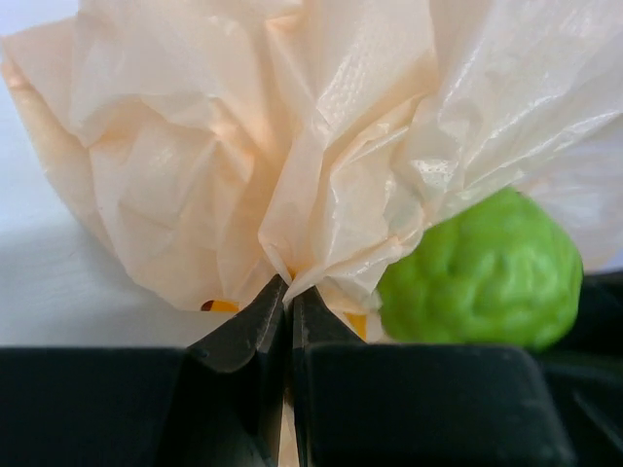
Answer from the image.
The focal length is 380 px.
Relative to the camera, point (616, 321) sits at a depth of 17.5 cm.
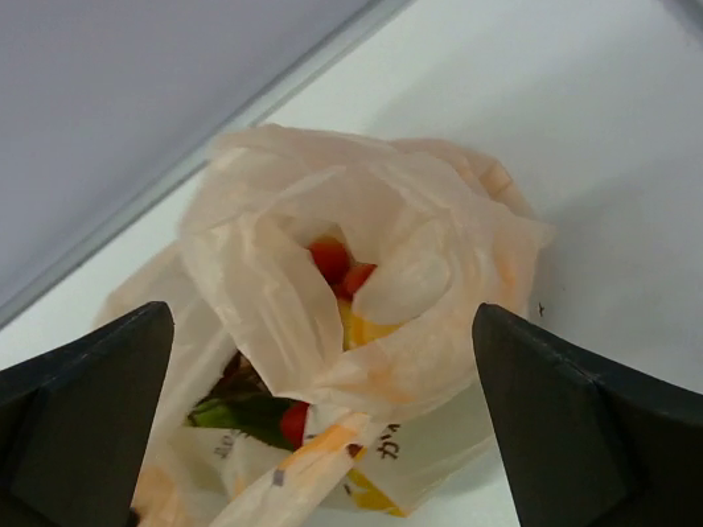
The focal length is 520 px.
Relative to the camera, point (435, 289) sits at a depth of 22.7 cm.
